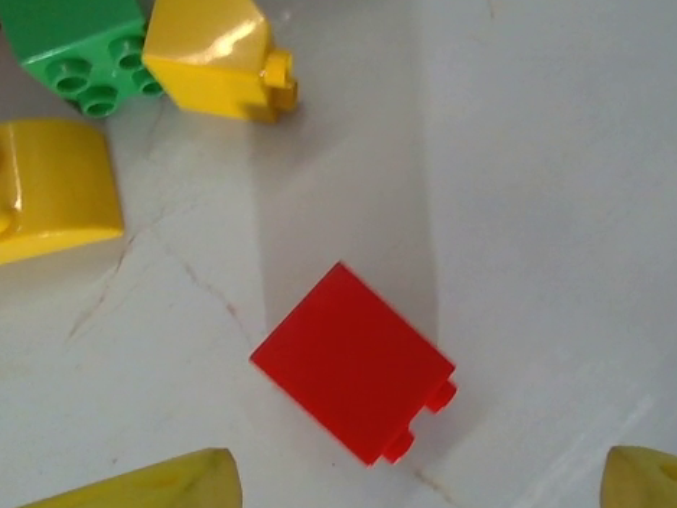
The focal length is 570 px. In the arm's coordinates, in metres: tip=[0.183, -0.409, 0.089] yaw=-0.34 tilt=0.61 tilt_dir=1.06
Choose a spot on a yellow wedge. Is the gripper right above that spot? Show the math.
Yellow wedge: at (215, 36)
Where the gripper would land: (399, 440)
Offset right in the image ~ -0.045 m
Offset up in the image ~ 0.098 m
Image right, in the arm's axes = (cos(yaw), sin(yaw)) = (cos(-0.34), sin(-0.34)) = (0.943, -0.333)
Image up, in the arm's axes = (-sin(yaw), cos(yaw)) = (0.333, 0.943)
Move = offset right * image right + offset up * image up = -0.045 * (0.943, -0.333) + 0.098 * (0.333, 0.943) = (-0.010, 0.107) m
New position = tip + move = (0.183, -0.409) + (-0.010, 0.107) = (0.173, -0.302) m
Distance to move = sqrt((-0.010)**2 + 0.107**2) = 0.107 m
Lined up (within 0.02 m)? 0.107 >= 0.02, so no
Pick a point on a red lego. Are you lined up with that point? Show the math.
Red lego: at (352, 380)
Where the gripper would land: (399, 440)
Offset right in the image ~ -0.010 m
Offset up in the image ~ 0.014 m
Image right, in the arm's axes = (cos(yaw), sin(yaw)) = (cos(-0.34), sin(-0.34)) = (0.943, -0.333)
Image up, in the arm's axes = (-sin(yaw), cos(yaw)) = (0.333, 0.943)
Move = offset right * image right + offset up * image up = -0.010 * (0.943, -0.333) + 0.014 * (0.333, 0.943) = (-0.005, 0.017) m
New position = tip + move = (0.183, -0.409) + (-0.005, 0.017) = (0.178, -0.392) m
Distance to move = sqrt((-0.005)**2 + 0.017**2) = 0.018 m
Lined up (within 0.02 m)? 0.018 < 0.02, so yes
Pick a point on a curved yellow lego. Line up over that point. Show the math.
Curved yellow lego: at (20, 195)
Where the gripper would land: (399, 440)
Offset right in the image ~ -0.095 m
Offset up in the image ~ 0.061 m
Image right, in the arm's axes = (cos(yaw), sin(yaw)) = (cos(-0.34), sin(-0.34)) = (0.943, -0.333)
Image up, in the arm's axes = (-sin(yaw), cos(yaw)) = (0.333, 0.943)
Move = offset right * image right + offset up * image up = -0.095 * (0.943, -0.333) + 0.061 * (0.333, 0.943) = (-0.069, 0.089) m
New position = tip + move = (0.183, -0.409) + (-0.069, 0.089) = (0.114, -0.320) m
Distance to move = sqrt((-0.069)**2 + 0.089**2) = 0.113 m
Already lined up (within 0.02 m)? 0.113 >= 0.02, so no
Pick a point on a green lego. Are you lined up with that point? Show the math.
Green lego: at (71, 7)
Where the gripper would land: (399, 440)
Offset right in the image ~ -0.079 m
Offset up in the image ~ 0.105 m
Image right, in the arm's axes = (cos(yaw), sin(yaw)) = (cos(-0.34), sin(-0.34)) = (0.943, -0.333)
Image up, in the arm's axes = (-sin(yaw), cos(yaw)) = (0.333, 0.943)
Move = offset right * image right + offset up * image up = -0.079 * (0.943, -0.333) + 0.105 * (0.333, 0.943) = (-0.040, 0.125) m
New position = tip + move = (0.183, -0.409) + (-0.040, 0.125) = (0.143, -0.284) m
Distance to move = sqrt((-0.040)**2 + 0.125**2) = 0.131 m
Lined up (within 0.02 m)? 0.131 >= 0.02, so no
